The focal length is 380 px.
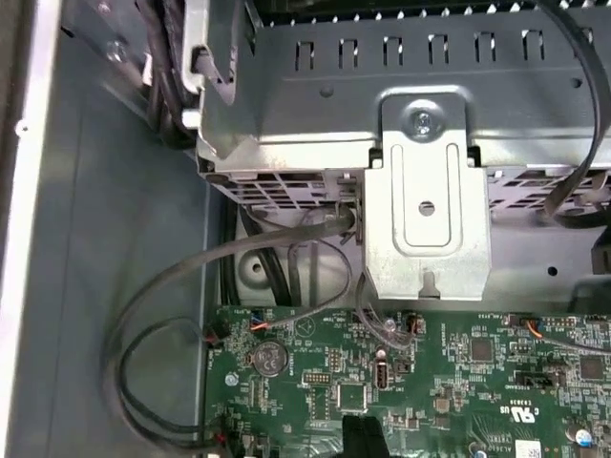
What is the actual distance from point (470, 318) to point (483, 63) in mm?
141

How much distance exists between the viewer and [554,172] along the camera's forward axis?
148 mm

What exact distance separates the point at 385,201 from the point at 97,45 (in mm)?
117

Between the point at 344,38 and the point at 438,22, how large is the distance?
0.126 ft

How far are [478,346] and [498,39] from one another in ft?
0.53

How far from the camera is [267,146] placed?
152 millimetres

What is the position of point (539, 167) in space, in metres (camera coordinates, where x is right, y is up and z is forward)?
(0.090, 0.026, 0.144)

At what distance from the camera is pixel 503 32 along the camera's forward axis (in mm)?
149

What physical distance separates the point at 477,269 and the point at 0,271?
157 mm

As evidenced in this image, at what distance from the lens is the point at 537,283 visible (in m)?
0.22

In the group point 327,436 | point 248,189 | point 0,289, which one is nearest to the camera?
point 0,289

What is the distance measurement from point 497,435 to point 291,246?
0.16 metres

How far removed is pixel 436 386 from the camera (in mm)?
219

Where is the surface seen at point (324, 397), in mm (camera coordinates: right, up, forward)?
(11, -97, 222)

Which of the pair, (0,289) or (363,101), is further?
(363,101)

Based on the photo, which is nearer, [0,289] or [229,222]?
[0,289]

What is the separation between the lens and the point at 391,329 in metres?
0.22

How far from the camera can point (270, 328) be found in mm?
226

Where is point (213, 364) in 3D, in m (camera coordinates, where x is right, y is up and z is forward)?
(-0.056, -0.078, 0.226)

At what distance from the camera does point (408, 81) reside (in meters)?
0.15

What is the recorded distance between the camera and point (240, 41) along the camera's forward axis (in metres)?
0.13

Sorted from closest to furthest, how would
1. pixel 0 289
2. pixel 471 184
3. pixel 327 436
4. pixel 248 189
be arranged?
pixel 0 289 < pixel 471 184 < pixel 248 189 < pixel 327 436

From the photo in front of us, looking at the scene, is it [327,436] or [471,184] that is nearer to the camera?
[471,184]
